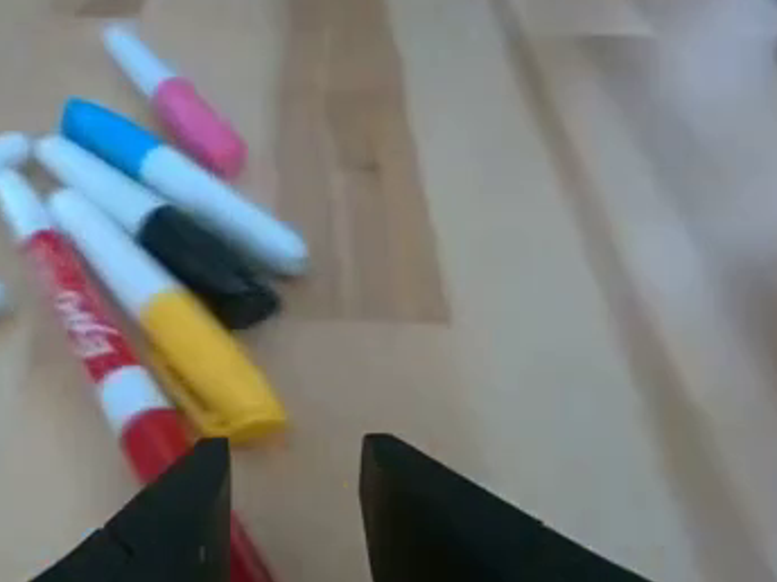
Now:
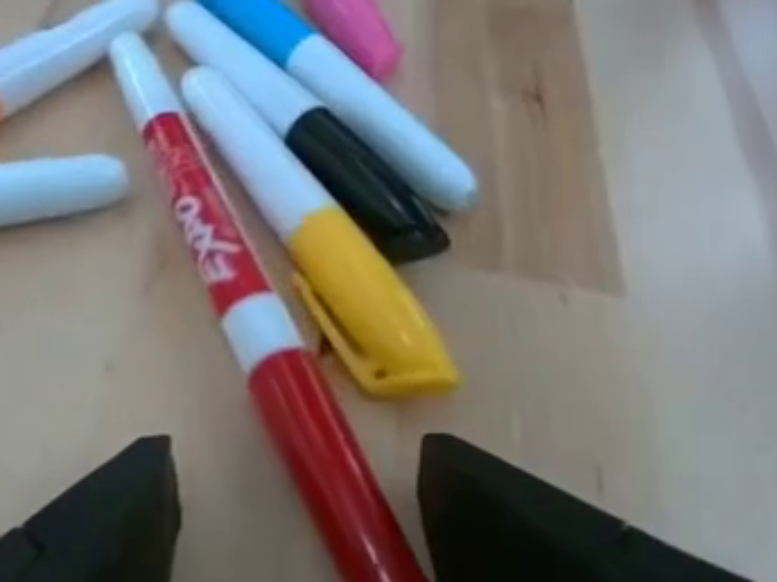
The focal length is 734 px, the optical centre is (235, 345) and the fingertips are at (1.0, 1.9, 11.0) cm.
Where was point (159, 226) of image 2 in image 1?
[34, 328]
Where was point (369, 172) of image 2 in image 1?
[208, 254]
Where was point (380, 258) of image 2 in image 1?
[218, 324]
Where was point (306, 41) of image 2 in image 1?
[152, 153]
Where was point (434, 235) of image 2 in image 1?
[264, 298]
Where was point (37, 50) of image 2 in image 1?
out of view
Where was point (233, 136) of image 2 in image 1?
[91, 242]
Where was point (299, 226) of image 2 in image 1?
[147, 308]
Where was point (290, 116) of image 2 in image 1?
[138, 217]
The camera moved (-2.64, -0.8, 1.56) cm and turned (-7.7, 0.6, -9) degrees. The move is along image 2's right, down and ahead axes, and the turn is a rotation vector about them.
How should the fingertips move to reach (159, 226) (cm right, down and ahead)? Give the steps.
In image 1: (34, 328)
Lens distortion: small
Corrected for the turn = (34, 328) rotated by (7.7, -0.6, 9) degrees = (36, 196)
Shift in x = 36 - 159 = -123 px
Pixels from centre = 36 - 235 = -199 px
Depth = (focal length * move right - pixels from centre * move ahead) / shift = (734 * (-2.64) - (-199) * 1.56) / (-123) = (-1937.76 - (-310.44)) / (-123) = -1627.32 / (-123) = 13.2 cm
Right of the camera = (x - centre x) * depth / focal length = (159 - 235) * 13.2 / 734 = -1.4 cm
Down from the camera = (y - centre y) * depth / focal length = (226 - 345) * 13.2 / 734 = -2.1 cm
Offset = (right, down, depth) - fingertips = (-1.4, -2.1, 13.2) - (1.0, 1.9, 11.0) = (-2.4, -4.0, 2.2) cm
Would the fingertips close on that exact spot? no
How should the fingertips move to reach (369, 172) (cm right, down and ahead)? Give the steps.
In image 1: (208, 254)
Lens distortion: small
Corrected for the turn = (208, 254) rotated by (7.7, -0.6, 9) degrees = (222, 148)
Shift in x = 222 - 369 = -147 px
Pixels from centre = 222 - 235 = -13 px
Depth = (focal length * move right - pixels from centre * move ahead) / shift = (734 * (-2.64) - (-13) * 1.56) / (-147) = (-1937.76 - (-20.28)) / (-147) = -1917.48 / (-147) = 13.0 cm
Right of the camera = (x - centre x) * depth / focal length = (369 - 235) * 13.0 / 734 = 2.4 cm
Down from the camera = (y - centre y) * depth / focal length = (172 - 345) * 13.0 / 734 = -3.1 cm
Offset = (right, down, depth) - fingertips = (2.4, -3.1, 13.0) - (1.0, 1.9, 11.0) = (1.4, -5.0, 2.0) cm
Would the fingertips close on that exact spot? no
